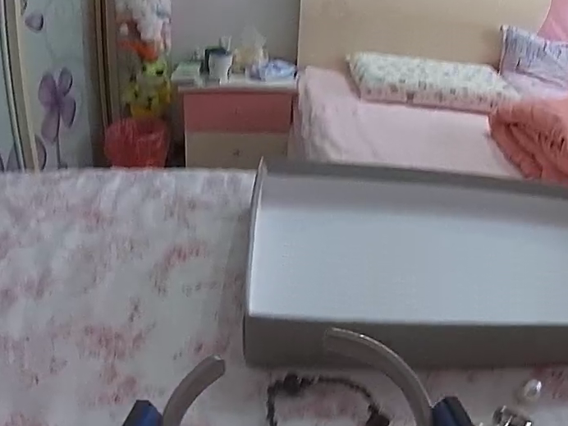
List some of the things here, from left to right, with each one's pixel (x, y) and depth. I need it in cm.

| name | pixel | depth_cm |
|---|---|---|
| pink nightstand | [235, 123] | 192.9 |
| floral pillow | [378, 77] | 174.8 |

